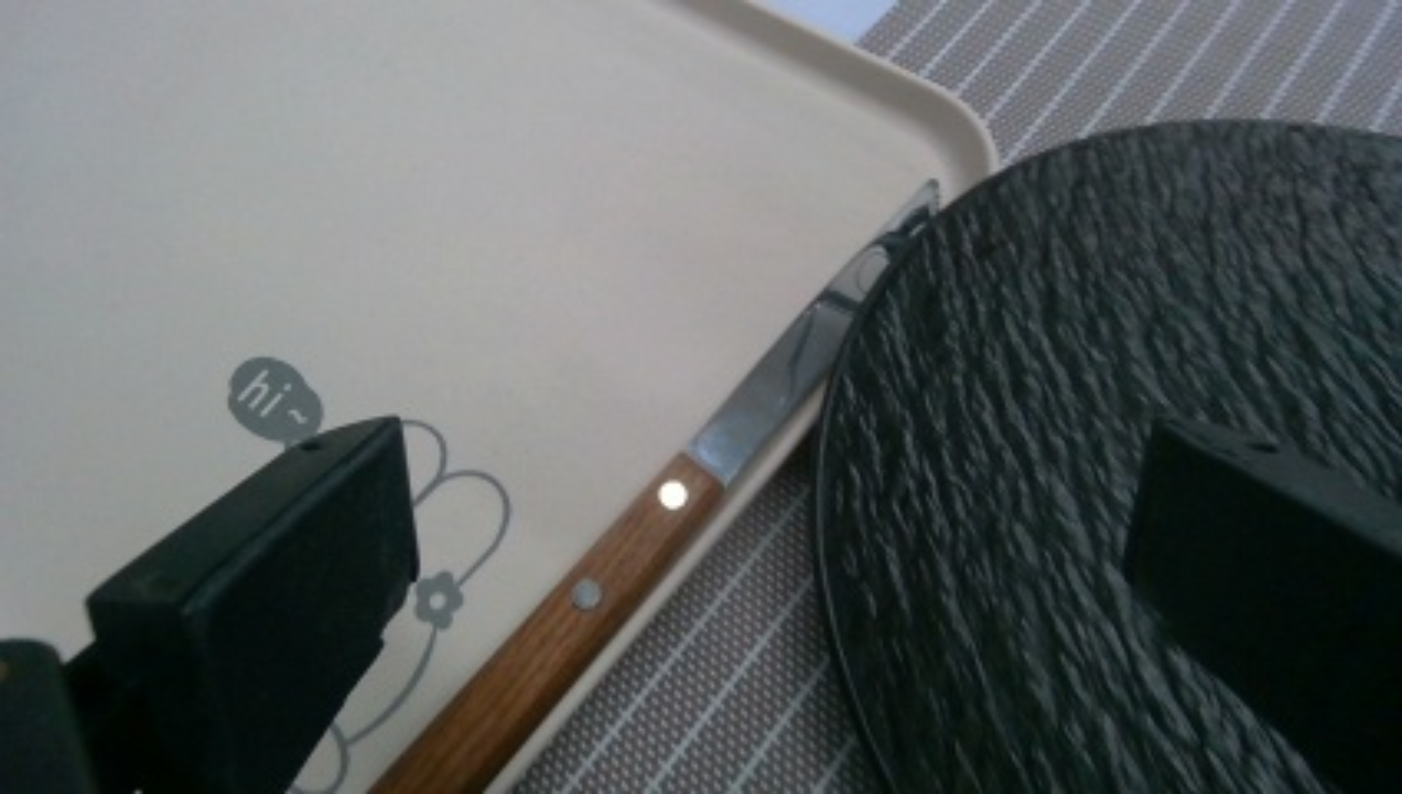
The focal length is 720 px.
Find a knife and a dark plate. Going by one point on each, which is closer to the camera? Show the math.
Knife: pixel (461, 752), depth ~ 13.4 cm
Dark plate: pixel (1155, 276), depth ~ 16.8 cm
Depths: 13.4 < 16.8
Closer: knife
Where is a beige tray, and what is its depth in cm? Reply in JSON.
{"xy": [504, 206], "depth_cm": 20.9}
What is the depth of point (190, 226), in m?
0.21
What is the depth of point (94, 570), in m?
0.17
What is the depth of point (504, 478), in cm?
17.3
